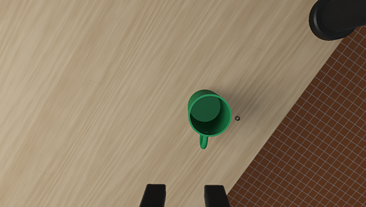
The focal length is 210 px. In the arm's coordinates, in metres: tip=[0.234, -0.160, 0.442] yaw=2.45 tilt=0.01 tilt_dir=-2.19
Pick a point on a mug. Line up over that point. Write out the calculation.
Mug: pixel (208, 115)
Spot straight below the gripper: (186, 99)
Gap right in the image ≈ 0.049 m
Gap up in the image ≈ -0.031 m
Image right, in the arm's axes = (cos(yaw), sin(yaw)) = (cos(2.45), sin(2.45)) = (-0.770, 0.638)
Image up, in the arm's axes = (-sin(yaw), cos(yaw)) = (-0.638, -0.770)
Move = gap right · image right + gap up · image up = 0.049 · (-0.770, 0.638) + (-0.031) · (-0.638, -0.770) = (-0.018, 0.055) m
Goal = tip + move = (0.234, -0.160) + (-0.018, 0.055) = (0.216, -0.105) m
Distance to move = √((-0.018)² + 0.055²) = 0.058 m
Lined up before the move (within 0.02 m)? 0.058 ≥ 0.02, so no
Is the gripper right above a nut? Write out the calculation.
Nut: pixel (237, 120)
Spot straight below the gripper: (186, 99)
Gap right in the image ≈ 0.110 m
Gap up in the image ≈ -0.041 m
Image right, in the arm's axes = (cos(yaw), sin(yaw)) = (cos(2.45), sin(2.45)) = (-0.770, 0.638)
Image up, in the arm's axes = (-sin(yaw), cos(yaw)) = (-0.638, -0.770)
Move = gap right · image right + gap up · image up = 0.110 · (-0.770, 0.638) + (-0.041) · (-0.638, -0.770) = (-0.059, 0.102) m
Goal = tip + move = (0.234, -0.160) + (-0.059, 0.102) = (0.175, -0.058) m
Distance to move = √((-0.059)² + 0.102²) = 0.118 m
Lined up (within 0.02 m)? 0.118 ≥ 0.02, so no
